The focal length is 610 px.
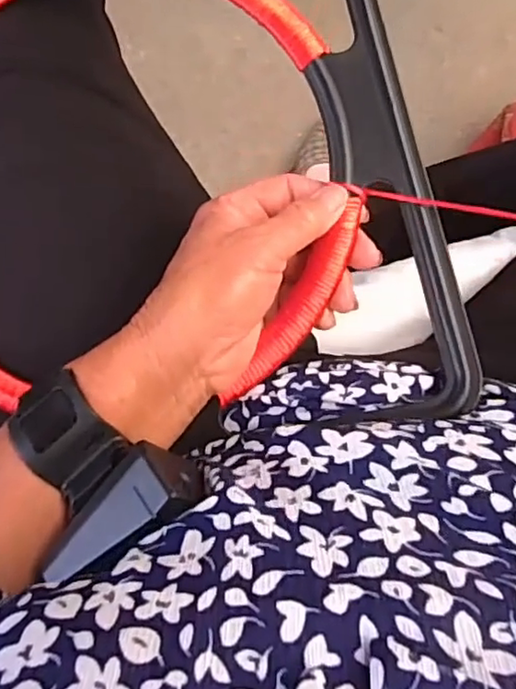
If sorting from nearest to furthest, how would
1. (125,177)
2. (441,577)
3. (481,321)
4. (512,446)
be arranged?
(441,577)
(512,446)
(125,177)
(481,321)

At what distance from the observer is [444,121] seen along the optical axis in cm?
74.3

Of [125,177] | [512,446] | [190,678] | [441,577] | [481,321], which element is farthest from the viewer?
[481,321]

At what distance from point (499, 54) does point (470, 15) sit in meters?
0.062

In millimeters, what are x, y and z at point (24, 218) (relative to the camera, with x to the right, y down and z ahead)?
(-156, -85, 388)

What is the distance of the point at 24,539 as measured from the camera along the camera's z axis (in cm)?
27.2

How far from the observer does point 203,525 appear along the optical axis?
0.227 metres

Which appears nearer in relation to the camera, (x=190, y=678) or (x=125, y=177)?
(x=190, y=678)

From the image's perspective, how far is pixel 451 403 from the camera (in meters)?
0.301

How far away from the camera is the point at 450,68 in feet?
2.378

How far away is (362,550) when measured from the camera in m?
0.211

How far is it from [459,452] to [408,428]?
0.079 ft

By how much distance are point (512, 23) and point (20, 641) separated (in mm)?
824

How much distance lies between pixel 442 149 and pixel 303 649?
70.1 cm

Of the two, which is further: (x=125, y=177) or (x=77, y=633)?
(x=125, y=177)

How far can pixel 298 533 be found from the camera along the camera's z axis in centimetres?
22.0

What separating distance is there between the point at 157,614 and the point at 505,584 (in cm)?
10.5

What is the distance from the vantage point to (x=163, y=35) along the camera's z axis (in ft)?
2.274

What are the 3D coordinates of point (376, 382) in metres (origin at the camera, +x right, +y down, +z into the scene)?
(0.057, 0.016, 0.305)

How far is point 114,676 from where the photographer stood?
0.571ft

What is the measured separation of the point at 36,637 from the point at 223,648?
0.178ft

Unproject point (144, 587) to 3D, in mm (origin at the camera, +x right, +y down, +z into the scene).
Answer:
(-36, 74, 202)

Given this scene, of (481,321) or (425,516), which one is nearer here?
(425,516)
